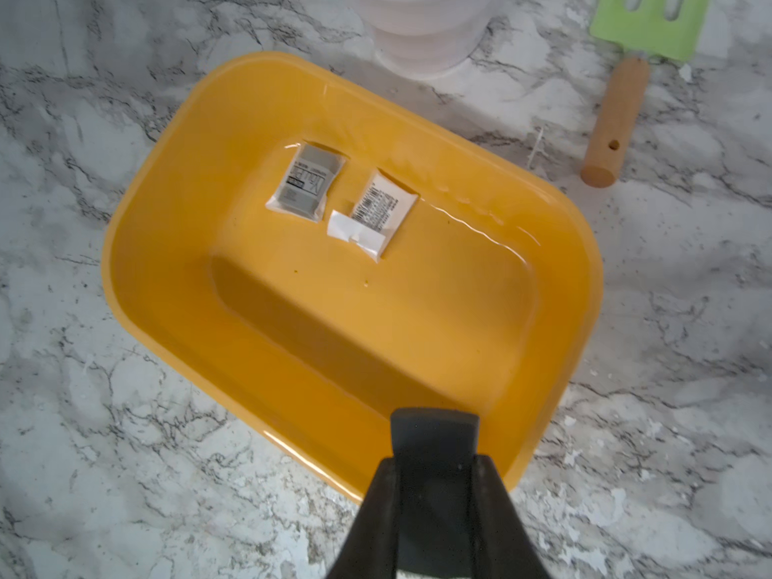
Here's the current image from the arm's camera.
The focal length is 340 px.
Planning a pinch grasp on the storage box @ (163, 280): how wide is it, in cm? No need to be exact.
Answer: 17 centimeters
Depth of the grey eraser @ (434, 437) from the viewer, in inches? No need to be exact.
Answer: 4 inches
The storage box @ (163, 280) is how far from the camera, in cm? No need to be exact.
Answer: 20 centimeters
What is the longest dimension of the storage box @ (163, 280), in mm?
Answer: 244 millimeters
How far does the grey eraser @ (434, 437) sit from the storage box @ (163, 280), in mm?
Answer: 198 millimeters
